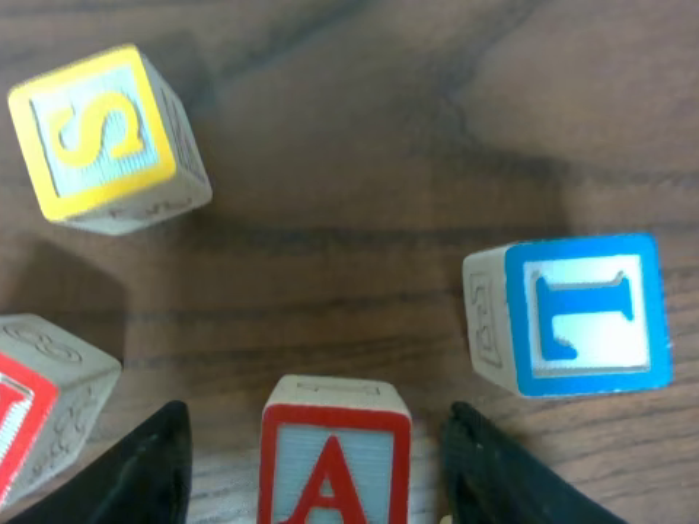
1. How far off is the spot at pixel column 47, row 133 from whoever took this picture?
about 9.2 cm
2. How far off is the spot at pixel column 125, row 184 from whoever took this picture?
about 9.3 cm
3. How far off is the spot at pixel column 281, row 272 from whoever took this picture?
about 12.4 cm
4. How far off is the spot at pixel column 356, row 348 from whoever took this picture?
about 12.3 cm
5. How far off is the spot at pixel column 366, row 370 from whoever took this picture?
about 12.3 cm
